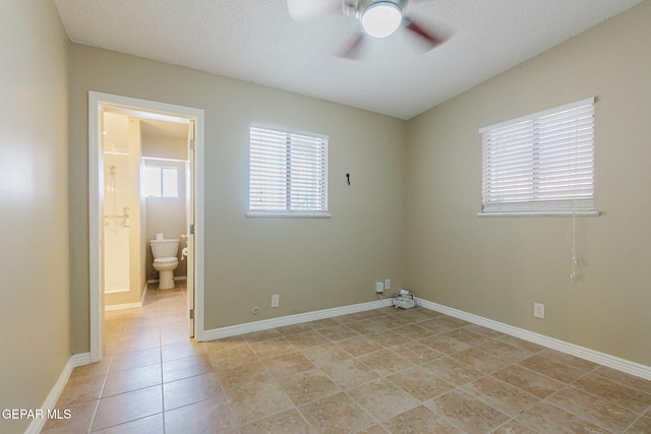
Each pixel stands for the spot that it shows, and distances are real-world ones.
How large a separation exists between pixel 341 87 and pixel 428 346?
8.80ft

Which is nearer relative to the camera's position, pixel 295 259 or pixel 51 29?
pixel 51 29

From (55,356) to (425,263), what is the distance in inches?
140

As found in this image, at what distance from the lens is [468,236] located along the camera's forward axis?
3156 millimetres

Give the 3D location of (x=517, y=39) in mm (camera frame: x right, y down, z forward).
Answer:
(1524, -1415, 2254)

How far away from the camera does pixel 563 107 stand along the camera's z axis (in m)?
2.36

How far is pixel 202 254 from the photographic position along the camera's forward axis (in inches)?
103

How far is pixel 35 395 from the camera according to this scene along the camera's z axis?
1493mm

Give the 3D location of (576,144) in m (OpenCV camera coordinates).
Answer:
(2.04, -0.59, 2.31)

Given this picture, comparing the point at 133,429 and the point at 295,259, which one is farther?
the point at 295,259

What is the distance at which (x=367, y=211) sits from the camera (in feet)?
11.8

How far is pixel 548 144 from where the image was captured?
2.48 meters

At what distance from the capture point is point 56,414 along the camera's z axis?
1.64 metres

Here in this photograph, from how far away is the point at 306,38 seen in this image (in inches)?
86.8

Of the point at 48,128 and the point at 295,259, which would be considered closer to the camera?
the point at 48,128

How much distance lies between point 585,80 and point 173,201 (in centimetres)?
579

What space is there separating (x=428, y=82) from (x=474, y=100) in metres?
0.58

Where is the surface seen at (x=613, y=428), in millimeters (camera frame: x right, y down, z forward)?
(1541, 1131, 1516)

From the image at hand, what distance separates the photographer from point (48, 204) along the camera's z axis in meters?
1.75

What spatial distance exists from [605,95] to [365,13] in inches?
78.1

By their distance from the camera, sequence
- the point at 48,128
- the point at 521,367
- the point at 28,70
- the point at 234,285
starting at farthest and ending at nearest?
the point at 234,285 > the point at 521,367 > the point at 48,128 > the point at 28,70

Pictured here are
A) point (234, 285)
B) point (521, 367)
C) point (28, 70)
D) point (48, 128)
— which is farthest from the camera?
point (234, 285)

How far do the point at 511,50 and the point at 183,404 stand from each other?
360cm
